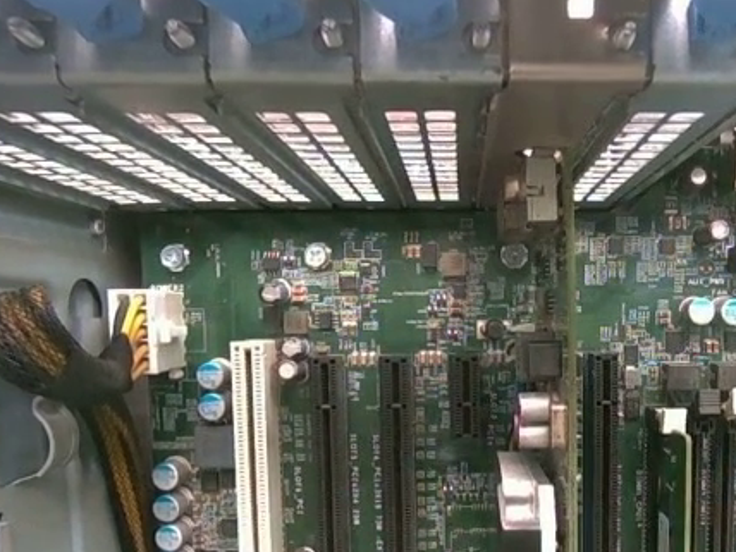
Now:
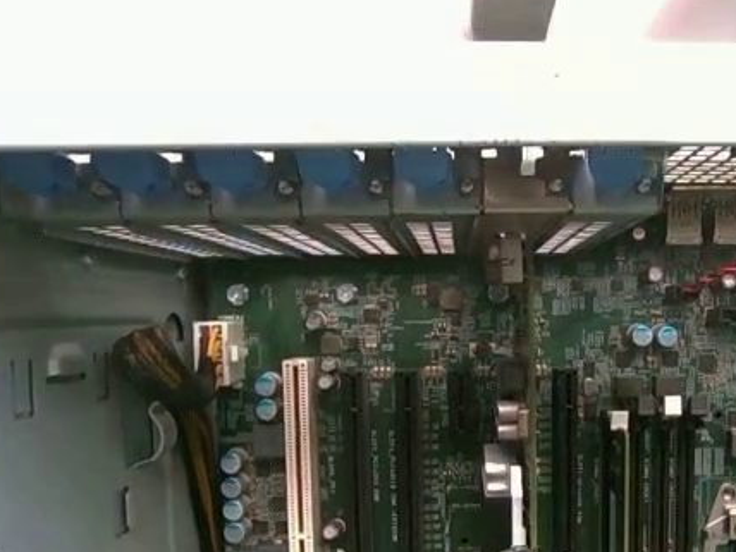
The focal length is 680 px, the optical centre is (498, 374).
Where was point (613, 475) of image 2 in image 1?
[663, 491]
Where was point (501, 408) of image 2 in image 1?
[524, 403]
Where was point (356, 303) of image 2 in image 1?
[330, 269]
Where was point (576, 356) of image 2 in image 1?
[615, 338]
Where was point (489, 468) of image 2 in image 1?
[508, 486]
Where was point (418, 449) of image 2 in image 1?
[410, 458]
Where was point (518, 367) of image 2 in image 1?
[550, 345]
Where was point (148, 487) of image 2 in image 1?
[40, 511]
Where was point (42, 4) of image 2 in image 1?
out of view
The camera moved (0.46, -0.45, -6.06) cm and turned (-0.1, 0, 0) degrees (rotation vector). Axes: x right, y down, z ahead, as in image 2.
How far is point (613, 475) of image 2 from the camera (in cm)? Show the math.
Same point in image 1: (663, 491)
Lens distortion: small
Corrected for the turn = (663, 491) rotated by (0.1, 0, 0) degrees = (663, 490)
Shift in x = 663 - 613 = 50 px
Pixels from centre = 663 - 498 = 165 px
Depth = (focal length · move right - pixels from centre · move ahead) / shift = (680 · 0.46 - 165 · (-6.06)) / 50 = (312.8 - (-999.9)) / 50 = 1312.7 / 50 = 26.3 cm
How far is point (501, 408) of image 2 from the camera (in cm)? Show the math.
Same point in image 1: (524, 403)
Lens distortion: small
Corrected for the turn = (524, 403) rotated by (0.1, 0, 0) degrees = (524, 402)
Shift in x = 524 - 501 = 23 px
Pixels from centre = 524 - 498 = 26 px
Depth = (focal length · move right - pixels from centre · move ahead) / shift = (680 · 0.46 - 26 · (-6.06)) / 23 = (312.8 - (-157.56)) / 23 = 470.36 / 23 = 20.5 cm
